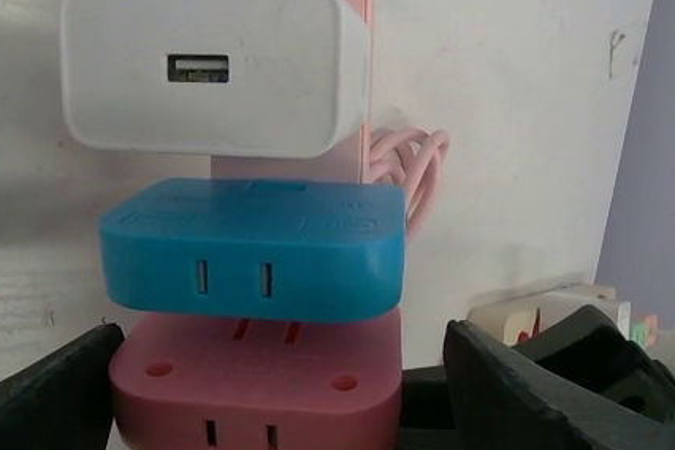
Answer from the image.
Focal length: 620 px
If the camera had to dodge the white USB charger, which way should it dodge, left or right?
Right.
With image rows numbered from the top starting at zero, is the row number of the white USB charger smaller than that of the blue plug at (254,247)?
Yes.
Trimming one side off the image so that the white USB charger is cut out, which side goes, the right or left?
Left.
